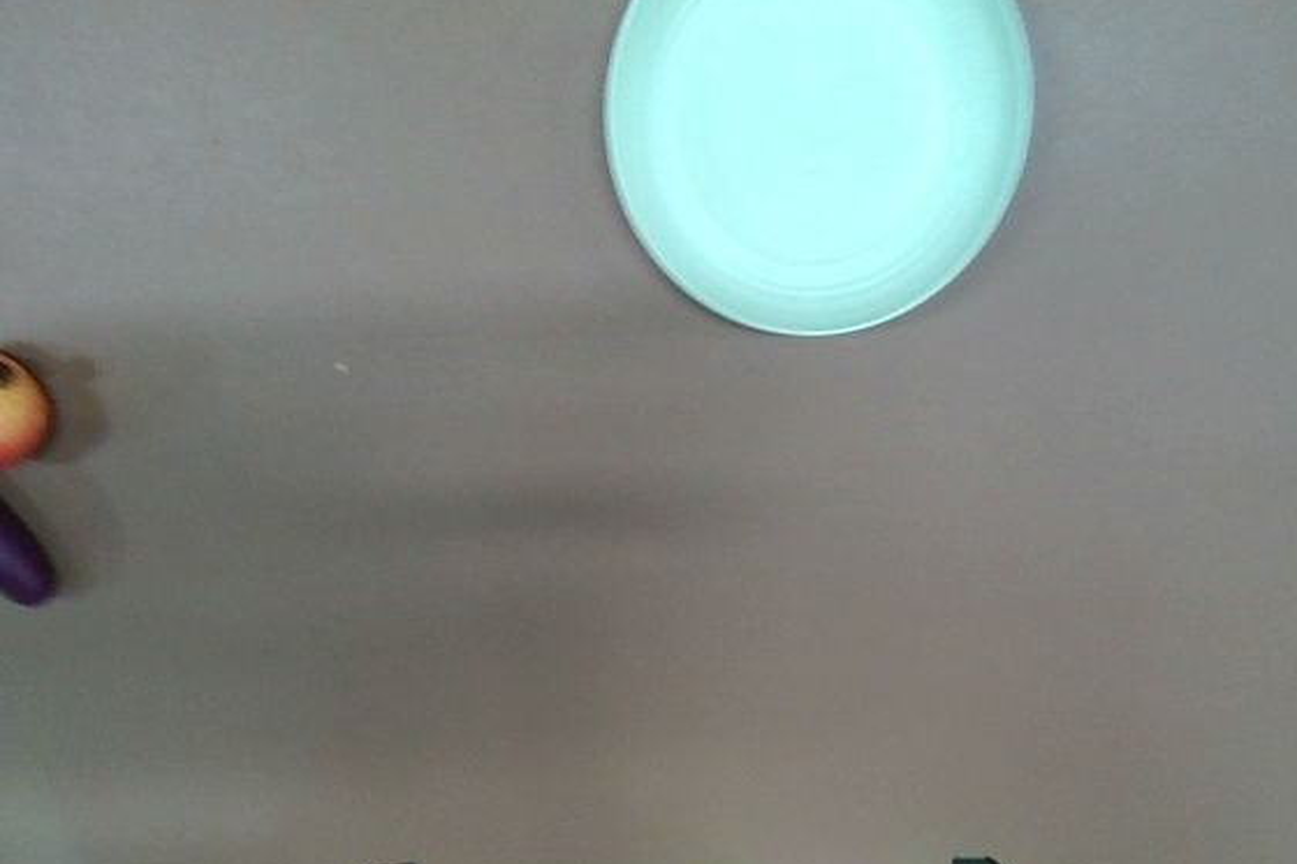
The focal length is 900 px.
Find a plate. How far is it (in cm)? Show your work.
Position in the image: (821, 144)
Edges: (610, 162), (1022, 162)
Apparent span = 1022 - 610 = 412 px
Physical span ≈ 22.6 cm
Distance from the camera = focal length * physical span / apparent span = 900 * 22.6 / 412 = 49.4 cm
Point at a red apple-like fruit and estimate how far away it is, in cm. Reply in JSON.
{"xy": [24, 399], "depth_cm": 53.9}
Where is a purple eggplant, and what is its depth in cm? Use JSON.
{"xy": [28, 577], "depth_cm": 59.6}
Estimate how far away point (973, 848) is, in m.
0.671
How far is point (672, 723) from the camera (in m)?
0.644
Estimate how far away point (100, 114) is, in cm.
51.3
